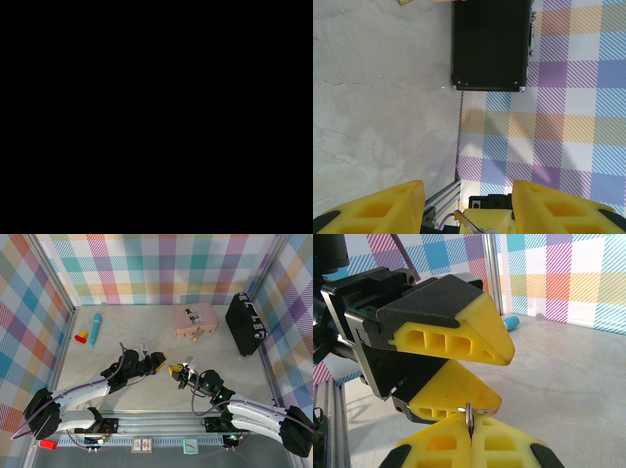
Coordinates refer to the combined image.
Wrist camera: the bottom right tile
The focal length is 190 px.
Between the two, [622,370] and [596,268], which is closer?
[622,370]

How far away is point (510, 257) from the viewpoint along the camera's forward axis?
0.762 meters

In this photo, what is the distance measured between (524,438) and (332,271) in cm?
17.5

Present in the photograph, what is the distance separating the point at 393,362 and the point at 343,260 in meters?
0.094

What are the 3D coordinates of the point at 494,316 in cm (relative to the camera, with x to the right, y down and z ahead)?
(1.4, -1.8, 10.0)

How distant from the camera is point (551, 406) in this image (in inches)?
14.05

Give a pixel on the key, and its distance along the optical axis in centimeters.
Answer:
(471, 419), 8.0 centimeters

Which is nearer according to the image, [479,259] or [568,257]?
[568,257]

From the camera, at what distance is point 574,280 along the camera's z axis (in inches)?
23.42

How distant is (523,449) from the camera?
6.1cm

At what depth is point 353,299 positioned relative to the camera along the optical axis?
0.103 metres

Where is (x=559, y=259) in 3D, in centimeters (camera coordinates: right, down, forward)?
(29.6, -29.6, 60.9)

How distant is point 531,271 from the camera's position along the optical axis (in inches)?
28.02

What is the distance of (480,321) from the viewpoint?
90 millimetres

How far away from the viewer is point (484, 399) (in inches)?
5.38

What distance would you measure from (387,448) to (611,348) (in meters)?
0.561

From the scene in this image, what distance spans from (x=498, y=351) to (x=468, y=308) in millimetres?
25

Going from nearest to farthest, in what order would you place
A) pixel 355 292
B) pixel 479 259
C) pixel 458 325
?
1. pixel 458 325
2. pixel 355 292
3. pixel 479 259
